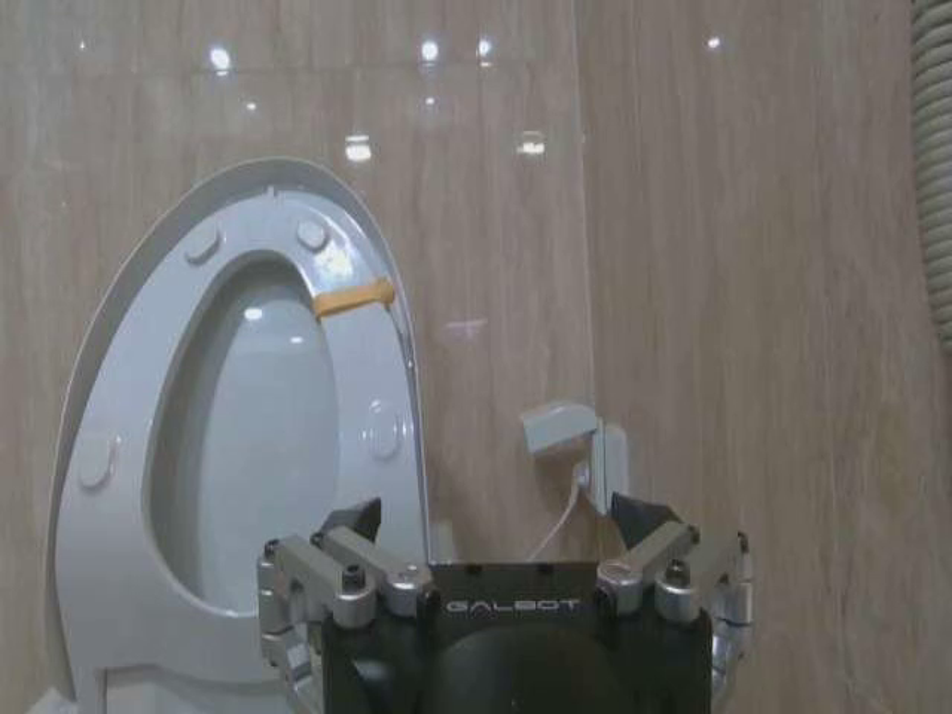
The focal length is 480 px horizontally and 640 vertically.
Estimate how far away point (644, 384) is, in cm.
68.1
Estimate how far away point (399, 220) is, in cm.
87.5
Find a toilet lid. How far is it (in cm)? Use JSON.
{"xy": [243, 405], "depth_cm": 58.1}
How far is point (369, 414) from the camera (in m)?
0.51
